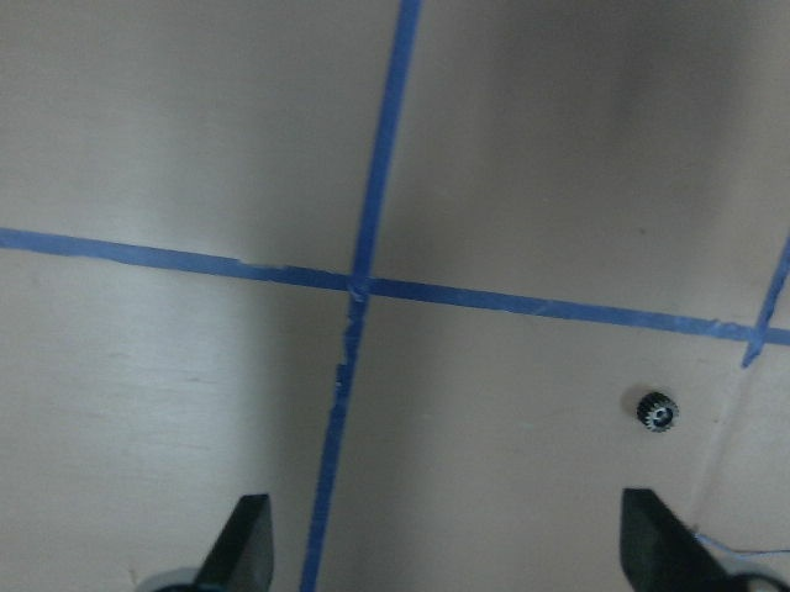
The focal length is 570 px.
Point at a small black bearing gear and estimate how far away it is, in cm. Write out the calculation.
Location: (657, 412)
Opposite edges: (645, 426), (669, 399)
Size in the image = sqrt((669 - 645)^2 + (426 - 399)^2) = 36 px
Actual size: about 2.0 cm
Depth = focal length * actual size / size in the image = 570 * 2.0 / 36 = 31.7 cm
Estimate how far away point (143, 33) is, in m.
0.251
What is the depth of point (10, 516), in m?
0.312
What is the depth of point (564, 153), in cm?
28.4
